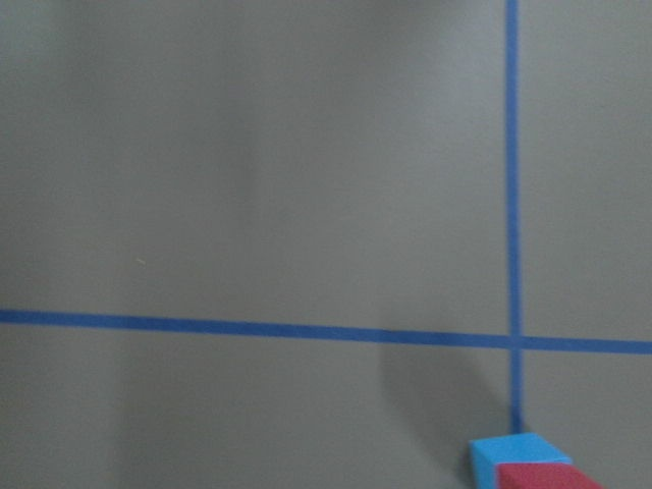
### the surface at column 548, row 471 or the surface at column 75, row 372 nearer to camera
surface at column 548, row 471

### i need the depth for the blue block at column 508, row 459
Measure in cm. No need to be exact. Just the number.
32

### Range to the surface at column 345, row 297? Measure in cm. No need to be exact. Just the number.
36

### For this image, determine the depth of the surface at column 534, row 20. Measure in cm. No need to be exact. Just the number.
37

